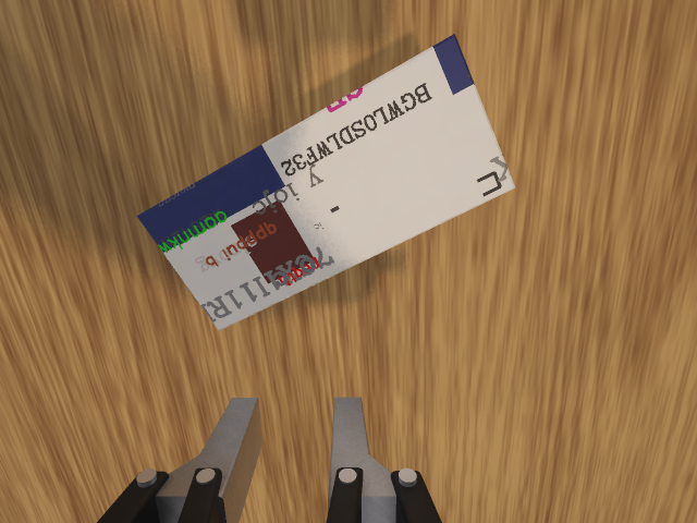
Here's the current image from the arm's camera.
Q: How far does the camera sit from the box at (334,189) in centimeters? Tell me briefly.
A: The camera is 15.3 cm from the box at (334,189).
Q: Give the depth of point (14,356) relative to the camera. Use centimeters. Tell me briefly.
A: Estimated at 29.3 cm.
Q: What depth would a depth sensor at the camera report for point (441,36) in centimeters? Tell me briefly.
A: It's 21.4 cm away.
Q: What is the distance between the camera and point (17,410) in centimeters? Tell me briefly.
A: I'd say 30.9 cm.
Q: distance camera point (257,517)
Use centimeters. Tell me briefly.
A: Point (257,517) sits about 34.1 cm away.
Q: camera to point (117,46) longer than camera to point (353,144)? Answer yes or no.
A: Yes
